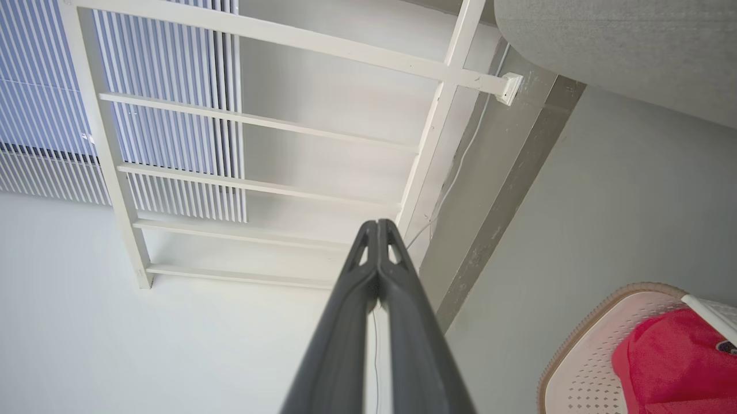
1. What's the distance from my viewpoint to point (685,210)?
Options: 36.4 cm | 3.9 cm | 17.3 cm | 8.2 cm
36.4 cm
2. What's the distance from my viewpoint to point (620,257)?
Options: 88.3 cm | 175.8 cm | 44.3 cm | 22.3 cm
44.3 cm
3. What's the distance from my viewpoint to point (53,296)?
Options: 89.1 cm | 40.8 cm | 18.7 cm
89.1 cm
